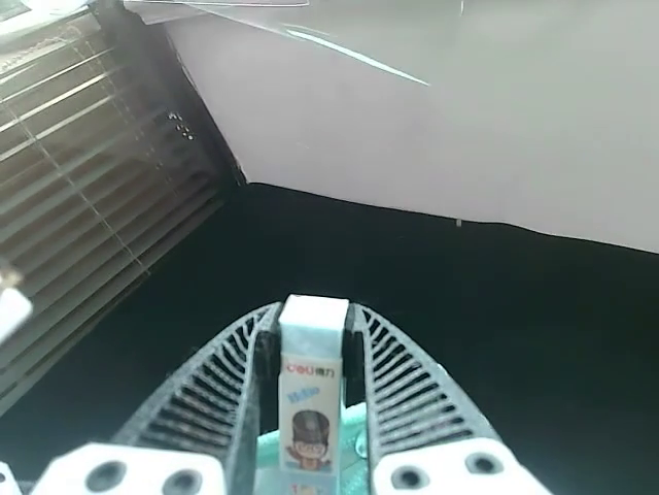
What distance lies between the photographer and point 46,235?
52.6 cm

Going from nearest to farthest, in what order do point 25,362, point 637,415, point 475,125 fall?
point 637,415 < point 475,125 < point 25,362

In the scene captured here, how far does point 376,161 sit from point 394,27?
16.5cm

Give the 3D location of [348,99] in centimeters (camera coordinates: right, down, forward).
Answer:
(0.7, -14.4, 45.1)

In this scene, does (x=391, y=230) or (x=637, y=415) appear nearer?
(x=637, y=415)

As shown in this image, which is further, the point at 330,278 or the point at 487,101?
the point at 330,278

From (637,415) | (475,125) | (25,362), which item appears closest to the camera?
(637,415)

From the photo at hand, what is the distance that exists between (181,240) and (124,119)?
173 mm

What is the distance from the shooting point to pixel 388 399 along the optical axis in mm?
95

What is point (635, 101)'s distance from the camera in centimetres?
30.9

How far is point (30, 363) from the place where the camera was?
21.12 inches

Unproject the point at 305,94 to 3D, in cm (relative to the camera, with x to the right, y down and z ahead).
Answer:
(-3.7, -15.8, 48.0)

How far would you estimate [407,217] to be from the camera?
518 millimetres

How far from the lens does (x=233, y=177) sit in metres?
0.687

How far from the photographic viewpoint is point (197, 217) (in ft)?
2.180

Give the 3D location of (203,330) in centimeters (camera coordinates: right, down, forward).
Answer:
(-14.5, 8.7, 49.0)

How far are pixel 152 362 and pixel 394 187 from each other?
1.034ft

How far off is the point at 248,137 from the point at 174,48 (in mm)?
131

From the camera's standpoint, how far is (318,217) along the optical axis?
57.4 cm

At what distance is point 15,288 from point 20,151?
0.491 ft

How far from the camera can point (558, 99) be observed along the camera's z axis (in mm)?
335

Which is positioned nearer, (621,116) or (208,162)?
(621,116)

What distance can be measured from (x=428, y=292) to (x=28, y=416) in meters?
0.435
